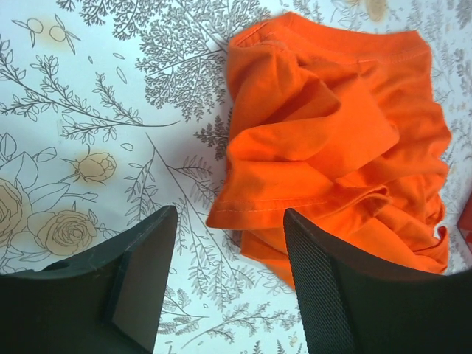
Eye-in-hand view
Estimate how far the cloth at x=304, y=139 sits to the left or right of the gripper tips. 4.4 cm to the right.
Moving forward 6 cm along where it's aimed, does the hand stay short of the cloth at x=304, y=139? No.
